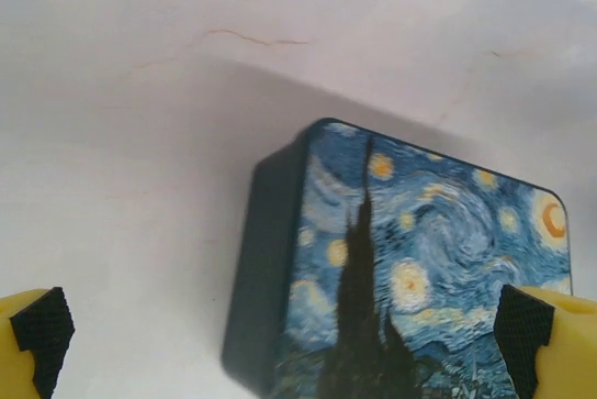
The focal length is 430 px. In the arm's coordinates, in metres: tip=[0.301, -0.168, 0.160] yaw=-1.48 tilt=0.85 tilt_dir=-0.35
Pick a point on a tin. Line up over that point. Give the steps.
Tin: at (415, 270)
Spot straight below the gripper: (156, 295)
Error right in the picture ≈ 0.102 m
Error up in the picture ≈ 0.011 m
Picture right, in the arm's axes = (cos(yaw), sin(yaw)) = (cos(-1.48), sin(-1.48)) = (0.091, -0.996)
Picture up, in the arm's axes = (-sin(yaw), cos(yaw)) = (0.996, 0.091)
Move = error right * picture right + error up * picture up = 0.102 * (0.091, -0.996) + 0.011 * (0.996, 0.091) = (0.020, -0.101) m
Goal = tip + move = (0.301, -0.168) + (0.020, -0.101) = (0.321, -0.269) m
Distance to move = sqrt(0.020^2 + (-0.101)^2) = 0.103 m
Lined up already (within 0.02 m)? 0.103 >= 0.02, so no
